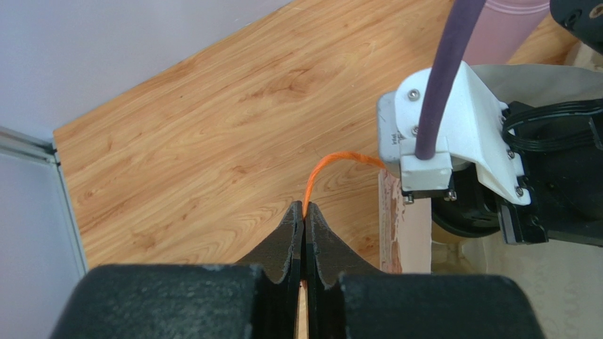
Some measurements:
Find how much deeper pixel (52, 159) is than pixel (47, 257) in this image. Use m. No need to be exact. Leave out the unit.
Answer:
0.08
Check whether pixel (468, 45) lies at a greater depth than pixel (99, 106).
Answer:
Nope
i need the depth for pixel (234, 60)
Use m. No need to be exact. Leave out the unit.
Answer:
0.53
